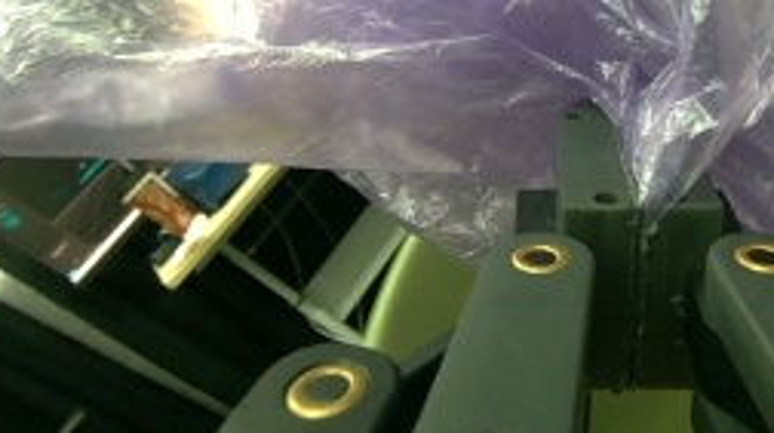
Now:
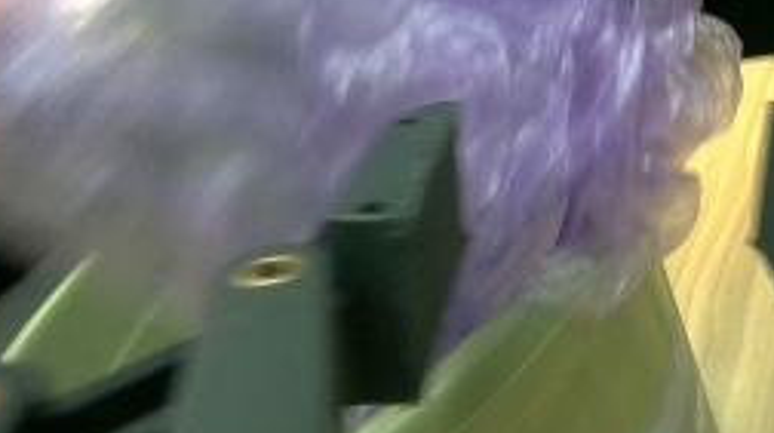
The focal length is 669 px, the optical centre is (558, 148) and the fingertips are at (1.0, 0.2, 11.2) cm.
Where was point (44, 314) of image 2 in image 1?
[390, 289]
